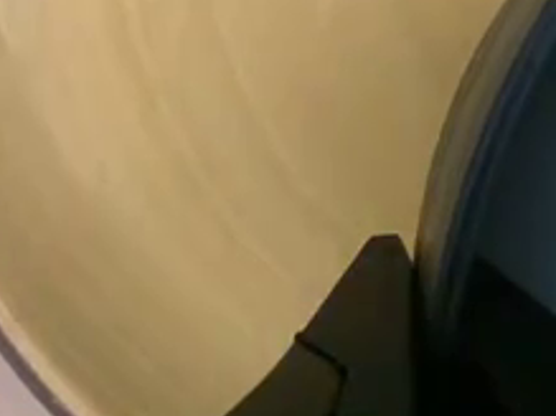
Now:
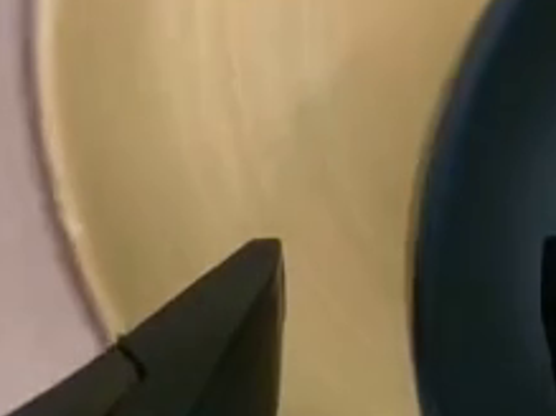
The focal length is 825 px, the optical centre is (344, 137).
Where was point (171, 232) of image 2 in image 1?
[52, 179]
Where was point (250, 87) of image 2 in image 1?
[141, 2]
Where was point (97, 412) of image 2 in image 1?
on the gripper
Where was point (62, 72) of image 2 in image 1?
out of view
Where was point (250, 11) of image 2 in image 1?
out of view
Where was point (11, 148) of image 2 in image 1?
out of view
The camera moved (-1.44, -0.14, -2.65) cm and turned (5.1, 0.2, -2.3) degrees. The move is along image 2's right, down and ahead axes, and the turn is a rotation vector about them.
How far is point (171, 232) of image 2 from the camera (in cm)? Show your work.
Same point in image 1: (52, 179)
Lens distortion: small
Corrected for the turn = (52, 179) rotated by (-5.1, -0.2, 2.3) degrees = (43, 241)
Shift in x = 43 - 171 = -128 px
Pixels from centre = 43 - 344 = -301 px
Depth = (focal length × move right - pixels from centre × move ahead) / shift = (825 × (-1.44) - (-301) × (-2.65)) / (-128) = (-1188 - 797.65) / (-128) = -1985.65 / (-128) = 15.5 cm
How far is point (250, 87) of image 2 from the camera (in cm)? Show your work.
Same point in image 1: (141, 2)
Lens distortion: small
Corrected for the turn = (141, 2) rotated by (-5.1, -0.2, 2.3) degrees = (144, 68)
Shift in x = 144 - 250 = -106 px
Pixels from centre = 144 - 344 = -200 px
Depth = (focal length × move right - pixels from centre × move ahead) / shift = (825 × (-1.44) - (-200) × (-2.65)) / (-106) = (-1188 - 530) / (-106) = -1718 / (-106) = 16.2 cm
